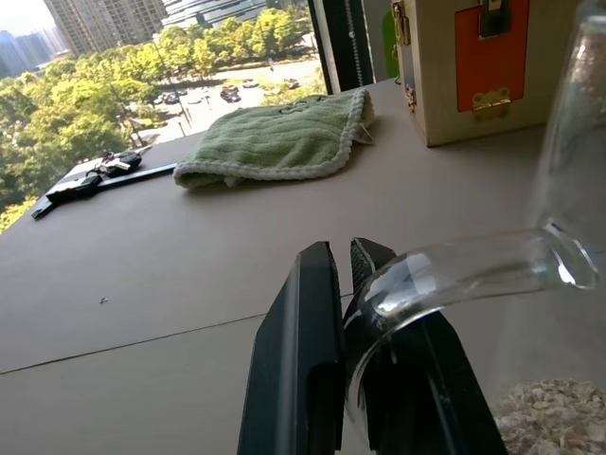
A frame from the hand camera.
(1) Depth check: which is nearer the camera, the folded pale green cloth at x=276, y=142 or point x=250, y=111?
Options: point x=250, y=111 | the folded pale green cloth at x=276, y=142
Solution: the folded pale green cloth at x=276, y=142
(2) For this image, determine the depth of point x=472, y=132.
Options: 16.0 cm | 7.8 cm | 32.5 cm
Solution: 32.5 cm
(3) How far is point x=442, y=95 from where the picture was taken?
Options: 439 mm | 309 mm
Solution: 309 mm
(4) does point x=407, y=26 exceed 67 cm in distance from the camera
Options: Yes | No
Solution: No
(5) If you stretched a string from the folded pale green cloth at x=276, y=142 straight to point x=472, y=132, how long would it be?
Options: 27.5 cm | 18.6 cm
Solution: 18.6 cm
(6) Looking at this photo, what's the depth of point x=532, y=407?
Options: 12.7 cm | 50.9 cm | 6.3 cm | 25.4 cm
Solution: 12.7 cm
